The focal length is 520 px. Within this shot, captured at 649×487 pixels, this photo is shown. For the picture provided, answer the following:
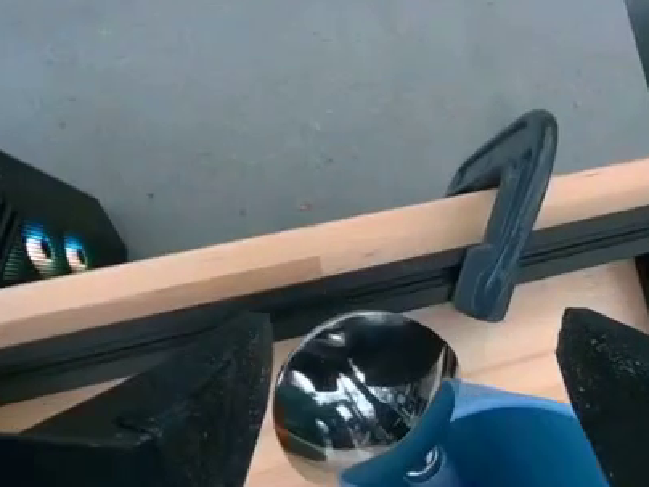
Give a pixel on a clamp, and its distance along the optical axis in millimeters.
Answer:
[505, 204], 196 millimeters

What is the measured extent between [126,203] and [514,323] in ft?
3.206

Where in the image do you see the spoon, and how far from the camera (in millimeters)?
(354,391), 121 millimeters

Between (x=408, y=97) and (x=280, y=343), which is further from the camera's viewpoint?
(x=408, y=97)

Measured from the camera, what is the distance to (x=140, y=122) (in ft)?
3.580

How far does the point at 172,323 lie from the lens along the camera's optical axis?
0.200 meters

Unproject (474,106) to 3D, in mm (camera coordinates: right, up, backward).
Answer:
(326, 295, -1098)

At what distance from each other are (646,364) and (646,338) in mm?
11

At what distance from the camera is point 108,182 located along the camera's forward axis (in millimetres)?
1073

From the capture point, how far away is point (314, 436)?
12.2 centimetres

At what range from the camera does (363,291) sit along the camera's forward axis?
0.207 metres

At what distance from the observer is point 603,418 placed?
8.6 cm

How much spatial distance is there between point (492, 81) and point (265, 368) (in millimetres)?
1138

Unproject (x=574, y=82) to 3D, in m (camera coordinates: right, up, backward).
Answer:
(0.557, 0.358, -1.107)

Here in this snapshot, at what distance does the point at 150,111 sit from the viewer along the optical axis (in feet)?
3.591

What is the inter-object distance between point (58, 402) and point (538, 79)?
114.9 cm

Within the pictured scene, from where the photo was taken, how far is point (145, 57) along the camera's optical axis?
1113 mm

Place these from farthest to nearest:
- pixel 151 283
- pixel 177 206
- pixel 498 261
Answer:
pixel 177 206 > pixel 151 283 > pixel 498 261

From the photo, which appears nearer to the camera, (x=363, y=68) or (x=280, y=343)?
(x=280, y=343)
